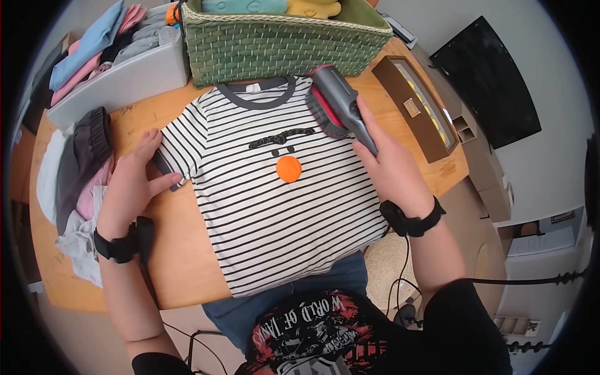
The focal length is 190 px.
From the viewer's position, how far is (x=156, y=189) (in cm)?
21.6

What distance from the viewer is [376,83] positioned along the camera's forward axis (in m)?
0.454

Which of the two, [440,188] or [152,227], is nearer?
[152,227]

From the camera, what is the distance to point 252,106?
323mm

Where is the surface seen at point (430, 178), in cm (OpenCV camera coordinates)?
(33.8, -1.1, 44.1)

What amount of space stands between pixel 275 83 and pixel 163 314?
1164mm

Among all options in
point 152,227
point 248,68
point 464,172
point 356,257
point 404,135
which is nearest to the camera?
point 152,227

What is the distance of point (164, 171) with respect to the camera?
0.826ft

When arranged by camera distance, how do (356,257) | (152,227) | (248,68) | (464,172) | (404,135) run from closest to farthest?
1. (152,227)
2. (248,68)
3. (404,135)
4. (356,257)
5. (464,172)

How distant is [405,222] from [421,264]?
98 millimetres

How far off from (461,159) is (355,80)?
18.83 inches

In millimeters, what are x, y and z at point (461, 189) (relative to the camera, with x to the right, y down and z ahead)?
(1348, 60, 1260)

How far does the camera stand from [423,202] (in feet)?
0.741

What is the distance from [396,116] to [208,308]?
695 mm

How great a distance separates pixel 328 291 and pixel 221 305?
0.848 ft

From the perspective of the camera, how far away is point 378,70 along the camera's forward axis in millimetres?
441

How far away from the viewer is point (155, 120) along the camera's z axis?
0.858 ft

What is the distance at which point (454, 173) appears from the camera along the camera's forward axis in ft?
1.649

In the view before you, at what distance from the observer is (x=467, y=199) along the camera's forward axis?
134.2 cm

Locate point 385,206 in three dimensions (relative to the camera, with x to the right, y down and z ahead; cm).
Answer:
(12.6, 3.9, 28.7)

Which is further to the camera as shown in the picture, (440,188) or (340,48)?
(440,188)

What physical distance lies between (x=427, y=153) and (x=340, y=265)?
1.227 ft

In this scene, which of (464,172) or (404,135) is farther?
(464,172)
